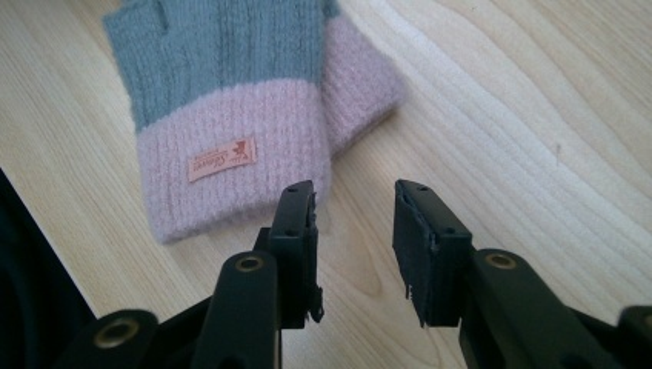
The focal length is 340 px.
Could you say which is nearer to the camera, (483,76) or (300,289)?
(300,289)

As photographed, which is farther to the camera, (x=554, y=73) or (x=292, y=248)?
(x=554, y=73)

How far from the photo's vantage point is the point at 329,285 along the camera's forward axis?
15.4cm

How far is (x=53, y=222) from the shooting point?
17.4 cm

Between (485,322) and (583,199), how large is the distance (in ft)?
0.386

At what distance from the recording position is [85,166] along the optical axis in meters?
0.175

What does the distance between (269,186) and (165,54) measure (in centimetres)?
8.9

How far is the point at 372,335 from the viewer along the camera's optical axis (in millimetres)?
149

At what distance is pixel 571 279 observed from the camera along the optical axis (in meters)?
0.143

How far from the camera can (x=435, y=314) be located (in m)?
0.075

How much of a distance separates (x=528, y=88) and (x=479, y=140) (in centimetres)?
3.3

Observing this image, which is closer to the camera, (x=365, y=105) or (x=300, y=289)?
(x=300, y=289)

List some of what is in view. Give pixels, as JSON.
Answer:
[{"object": "orange label", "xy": [223, 162]}, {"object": "pink cuff", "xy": [232, 129]}]

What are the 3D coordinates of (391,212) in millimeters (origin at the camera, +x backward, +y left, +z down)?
(-154, -30, 13)

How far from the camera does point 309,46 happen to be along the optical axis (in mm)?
155

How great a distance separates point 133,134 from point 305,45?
10.1 centimetres

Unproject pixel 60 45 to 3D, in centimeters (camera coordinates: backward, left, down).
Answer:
(-18.4, 14.7, -7.7)

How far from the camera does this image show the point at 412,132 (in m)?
0.156
